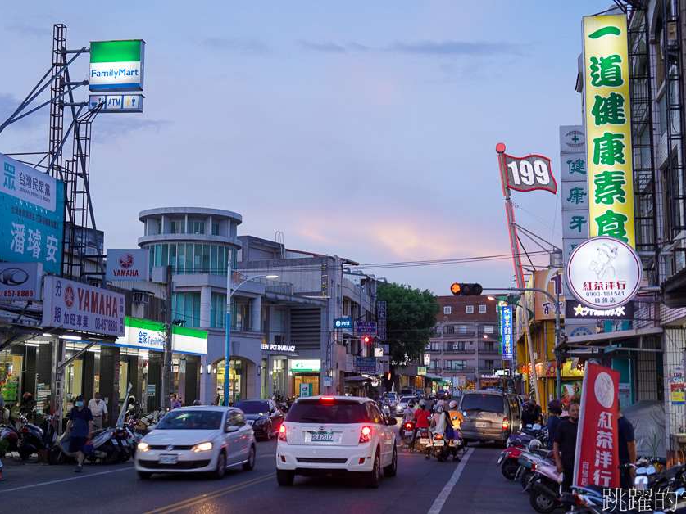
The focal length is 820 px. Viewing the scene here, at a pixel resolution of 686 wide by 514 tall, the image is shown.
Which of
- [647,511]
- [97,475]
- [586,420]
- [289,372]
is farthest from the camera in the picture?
[289,372]

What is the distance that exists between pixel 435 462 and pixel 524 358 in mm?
48984

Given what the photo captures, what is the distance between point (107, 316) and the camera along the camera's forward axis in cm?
2698

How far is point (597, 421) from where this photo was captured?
10.6 metres

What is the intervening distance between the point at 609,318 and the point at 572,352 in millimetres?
5578

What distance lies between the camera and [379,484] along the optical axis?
16.5 metres

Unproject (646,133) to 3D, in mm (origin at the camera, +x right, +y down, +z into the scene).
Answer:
(7837, -3188, 21223)

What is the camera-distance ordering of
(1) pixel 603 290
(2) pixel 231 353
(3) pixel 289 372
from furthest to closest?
(3) pixel 289 372 > (2) pixel 231 353 > (1) pixel 603 290

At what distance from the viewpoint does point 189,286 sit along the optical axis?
53546mm

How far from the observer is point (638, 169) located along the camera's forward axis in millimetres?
19958

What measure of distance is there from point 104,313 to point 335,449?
13.7 m

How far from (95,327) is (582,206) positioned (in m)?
16.9

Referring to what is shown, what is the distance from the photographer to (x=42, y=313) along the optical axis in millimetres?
23528

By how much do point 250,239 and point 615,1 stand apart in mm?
58140

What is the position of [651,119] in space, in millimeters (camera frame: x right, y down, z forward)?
(7302, -3253, 19458)

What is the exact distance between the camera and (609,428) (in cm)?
1064

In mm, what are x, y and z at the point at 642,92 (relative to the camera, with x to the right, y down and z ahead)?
(8181, -4516, 22457)

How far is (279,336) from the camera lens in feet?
216

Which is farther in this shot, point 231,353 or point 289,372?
point 289,372

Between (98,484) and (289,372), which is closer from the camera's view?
(98,484)

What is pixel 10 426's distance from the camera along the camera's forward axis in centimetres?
2279

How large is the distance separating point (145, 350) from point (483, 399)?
53.6 ft

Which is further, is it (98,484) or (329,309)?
(329,309)
